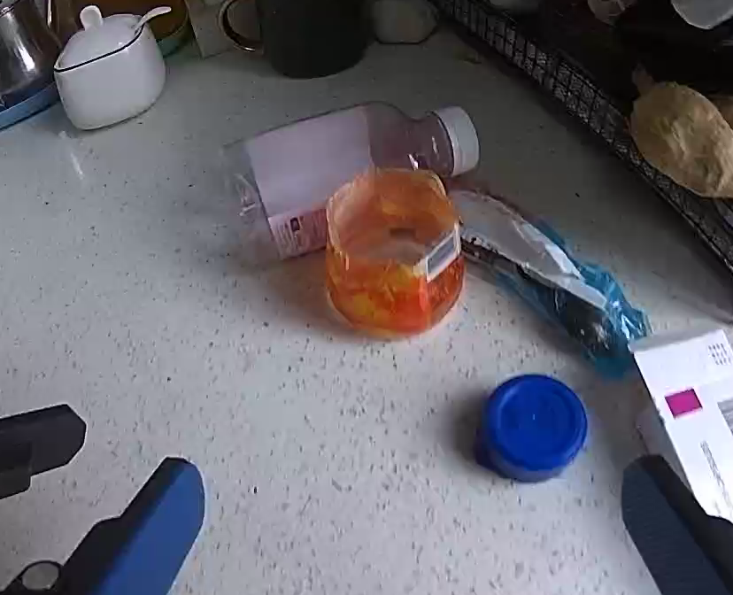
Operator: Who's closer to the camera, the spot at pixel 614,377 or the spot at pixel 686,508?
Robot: spot at pixel 686,508
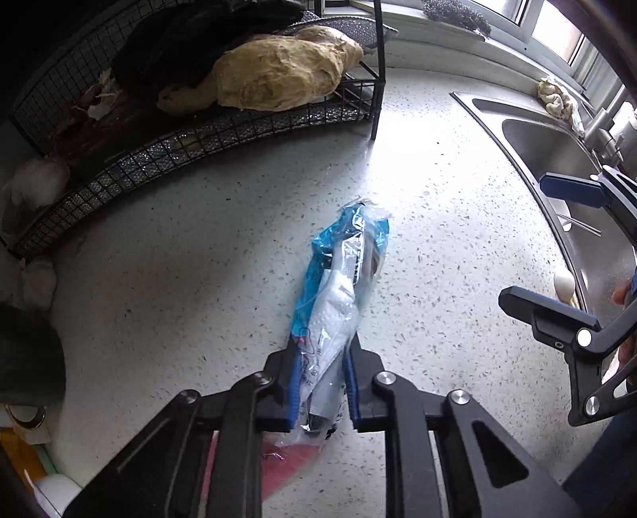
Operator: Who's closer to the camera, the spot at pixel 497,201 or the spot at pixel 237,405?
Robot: spot at pixel 237,405
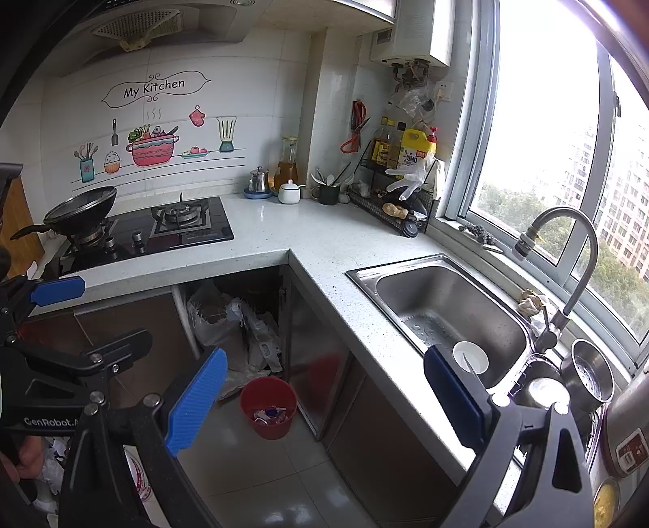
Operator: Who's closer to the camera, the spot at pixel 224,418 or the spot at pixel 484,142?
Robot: spot at pixel 484,142
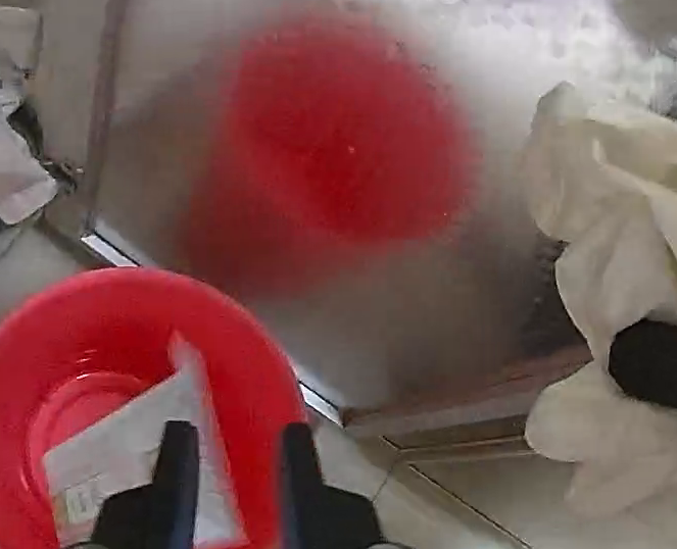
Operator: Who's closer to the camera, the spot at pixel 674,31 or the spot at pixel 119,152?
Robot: spot at pixel 674,31
